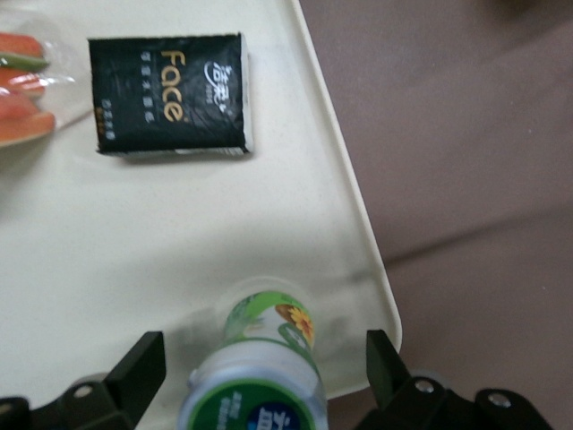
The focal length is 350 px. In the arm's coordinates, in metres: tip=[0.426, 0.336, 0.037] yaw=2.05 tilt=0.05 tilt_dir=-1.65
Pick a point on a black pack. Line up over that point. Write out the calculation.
Black pack: at (170, 94)
Going straight down, the gripper lands at: (268, 334)
Offset right in the picture: about -0.043 m
Offset up in the picture: about 0.109 m
Picture right, in the arm's axes = (cos(yaw), sin(yaw)) = (cos(2.05), sin(2.05)) = (-0.461, 0.887)
Picture up, in the arm's axes = (-sin(yaw), cos(yaw)) = (-0.887, -0.461)
Move = offset right * picture right + offset up * picture up = -0.043 * (-0.461, 0.887) + 0.109 * (-0.887, -0.461) = (-0.077, -0.088) m
New position = tip + move = (0.426, 0.336) + (-0.077, -0.088) = (0.349, 0.248) m
Distance to move = sqrt((-0.077)^2 + (-0.088)^2) = 0.117 m
Lined up before moving (within 0.02 m)? 0.117 >= 0.02, so no
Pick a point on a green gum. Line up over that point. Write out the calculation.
Green gum: at (260, 371)
Going straight down, the gripper lands at: (268, 334)
Offset right in the picture: about 0.002 m
Offset up in the picture: about 0.007 m, ignoring height (the point only appears below the landing spot because of the viewpoint)
Picture right, in the arm's axes = (cos(yaw), sin(yaw)) = (cos(2.05), sin(2.05)) = (-0.461, 0.887)
Picture up, in the arm's axes = (-sin(yaw), cos(yaw)) = (-0.887, -0.461)
Move = offset right * picture right + offset up * picture up = 0.002 * (-0.461, 0.887) + 0.007 * (-0.887, -0.461) = (-0.007, -0.001) m
New position = tip + move = (0.426, 0.336) + (-0.007, -0.001) = (0.419, 0.335) m
Distance to move = sqrt((-0.007)^2 + (-0.001)^2) = 0.007 m
Lined up before moving (within 0.02 m)? 0.007 < 0.02, so yes
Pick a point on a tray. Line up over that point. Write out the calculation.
Tray: at (134, 261)
Going straight down, the gripper lands at: (268, 334)
Offset right in the picture: about -0.081 m
Offset up in the picture: about 0.024 m
Picture right, in the arm's axes = (cos(yaw), sin(yaw)) = (cos(2.05), sin(2.05)) = (-0.461, 0.887)
Picture up, in the arm's axes = (-sin(yaw), cos(yaw)) = (-0.887, -0.461)
Move = offset right * picture right + offset up * picture up = -0.081 * (-0.461, 0.887) + 0.024 * (-0.887, -0.461) = (0.016, -0.083) m
New position = tip + move = (0.426, 0.336) + (0.016, -0.083) = (0.442, 0.253) m
Distance to move = sqrt(0.016^2 + (-0.083)^2) = 0.085 m
Lined up before moving (within 0.02 m)? 0.085 >= 0.02, so no
